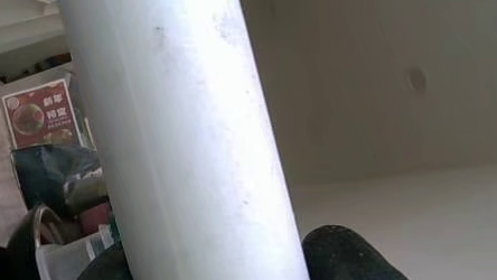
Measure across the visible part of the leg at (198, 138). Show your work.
Physical size ≈ 2.8 cm
Opposite edges: (103, 163), (269, 120)
Size in the image = √((269 − 103)² + (163 − 120)²) = 171 px
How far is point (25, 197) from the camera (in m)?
1.096
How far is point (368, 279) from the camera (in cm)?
6.8
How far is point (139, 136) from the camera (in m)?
0.068
